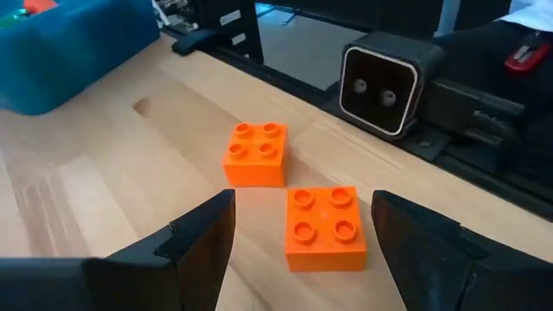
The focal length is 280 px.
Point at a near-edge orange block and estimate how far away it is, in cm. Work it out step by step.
Position in the image: (325, 244)
Edge pixels: (325, 188), (326, 270)
Size in the image = sqrt((326 - 325)^2 + (270 - 188)^2) = 82 px
True size ≈ 3.5 cm
Distance from the camera = focal length * true size / size in the image = 280 * 3.5 / 82 = 12.0 cm
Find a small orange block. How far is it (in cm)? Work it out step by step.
Position in the image: (256, 150)
Edge pixels: (254, 125), (254, 186)
Size in the image = 186 - 125 = 61 px
True size ≈ 3.5 cm
Distance from the camera = focal length * true size / size in the image = 280 * 3.5 / 61 = 16.1 cm
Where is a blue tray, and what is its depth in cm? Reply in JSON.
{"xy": [73, 41], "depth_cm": 24.3}
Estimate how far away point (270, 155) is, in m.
0.146
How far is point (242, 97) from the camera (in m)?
0.224
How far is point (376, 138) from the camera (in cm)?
17.4
